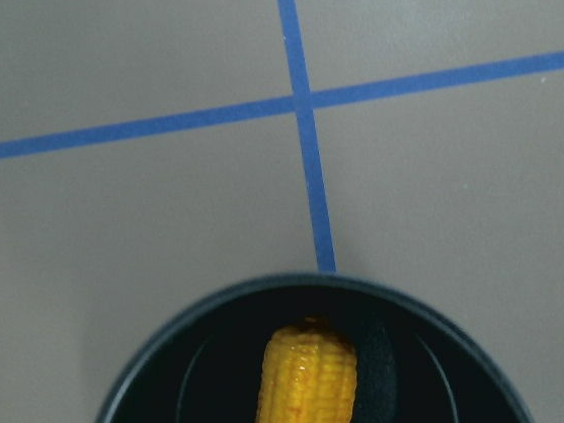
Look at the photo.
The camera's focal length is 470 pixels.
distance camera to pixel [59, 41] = 283 millimetres.
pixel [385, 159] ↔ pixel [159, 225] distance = 134 millimetres.
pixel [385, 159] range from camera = 262 millimetres.
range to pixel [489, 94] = 261 millimetres.
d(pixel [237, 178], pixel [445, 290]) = 131 millimetres.
